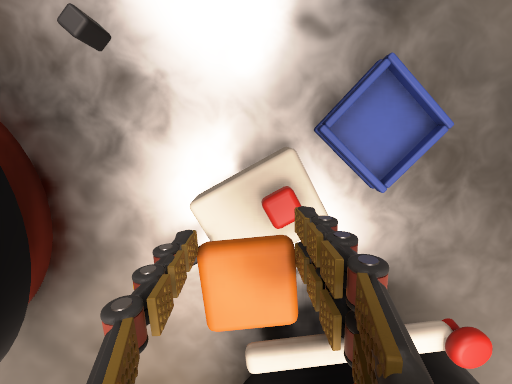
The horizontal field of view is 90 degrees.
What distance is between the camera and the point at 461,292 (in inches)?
17.50

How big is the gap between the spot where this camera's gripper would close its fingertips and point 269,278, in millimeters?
31

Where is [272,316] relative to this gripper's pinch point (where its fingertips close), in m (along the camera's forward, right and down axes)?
(0.023, 0.018, 0.053)

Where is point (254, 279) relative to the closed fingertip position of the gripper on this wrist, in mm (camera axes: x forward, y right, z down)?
(15, 5, 23)

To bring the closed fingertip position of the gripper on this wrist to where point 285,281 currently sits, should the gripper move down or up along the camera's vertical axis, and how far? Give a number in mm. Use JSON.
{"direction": "down", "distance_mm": 25}

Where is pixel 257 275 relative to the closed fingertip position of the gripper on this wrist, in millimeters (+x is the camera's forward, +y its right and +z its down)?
(14, 7, 20)

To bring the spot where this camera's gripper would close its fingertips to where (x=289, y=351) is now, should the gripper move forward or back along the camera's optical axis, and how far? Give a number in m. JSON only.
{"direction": "back", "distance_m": 0.040}

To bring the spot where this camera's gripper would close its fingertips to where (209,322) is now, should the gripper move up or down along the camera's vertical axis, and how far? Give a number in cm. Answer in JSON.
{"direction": "down", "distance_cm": 5.7}

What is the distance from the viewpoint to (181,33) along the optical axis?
34.3 cm

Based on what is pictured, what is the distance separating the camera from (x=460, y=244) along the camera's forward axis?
42.5 cm

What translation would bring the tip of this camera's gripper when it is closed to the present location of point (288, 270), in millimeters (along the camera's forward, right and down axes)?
(15, 29, 17)

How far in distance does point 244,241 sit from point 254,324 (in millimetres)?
63

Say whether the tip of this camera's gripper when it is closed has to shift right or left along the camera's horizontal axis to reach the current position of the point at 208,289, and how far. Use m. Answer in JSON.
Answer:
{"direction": "left", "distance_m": 0.027}

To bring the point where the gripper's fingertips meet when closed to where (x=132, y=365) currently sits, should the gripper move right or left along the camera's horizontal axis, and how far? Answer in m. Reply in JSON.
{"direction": "left", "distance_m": 0.034}

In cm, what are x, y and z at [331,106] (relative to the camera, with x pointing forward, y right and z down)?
(37.0, 10.8, -12.3)

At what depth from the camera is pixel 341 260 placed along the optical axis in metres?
0.104

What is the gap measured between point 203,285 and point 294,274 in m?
0.065

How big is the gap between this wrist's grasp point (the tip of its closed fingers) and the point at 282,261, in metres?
0.029

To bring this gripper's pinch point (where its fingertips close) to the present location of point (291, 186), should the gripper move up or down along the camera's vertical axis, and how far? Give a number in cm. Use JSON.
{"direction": "up", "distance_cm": 4.5}

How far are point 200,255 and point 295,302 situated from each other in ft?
0.254
